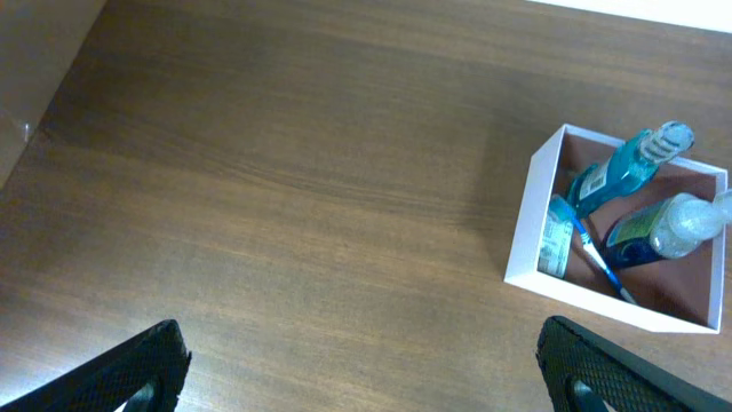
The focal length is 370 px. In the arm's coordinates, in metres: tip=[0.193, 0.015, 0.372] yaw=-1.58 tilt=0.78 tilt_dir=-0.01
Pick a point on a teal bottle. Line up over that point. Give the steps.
Teal bottle: at (613, 179)
Going straight down, the gripper lands at: (366, 332)
Offset right in the image ≈ 0.270 m
Offset up in the image ≈ 0.164 m
Image right, in the arm's axes = (cos(yaw), sin(yaw)) = (cos(-1.58), sin(-1.58)) = (-0.009, -1.000)
Image up, in the arm's axes = (-sin(yaw), cos(yaw)) = (1.000, -0.009)
Move = offset right · image right + offset up · image up = 0.270 · (-0.009, -1.000) + 0.164 · (1.000, -0.009) = (0.162, -0.271) m
Target = tip + move = (0.193, 0.015) + (0.162, -0.271) = (0.355, -0.256) m
Length of the move = √(0.162² + (-0.271)²) = 0.316 m
Lined up before moving (within 0.02 m)? 0.316 ≥ 0.02, so no
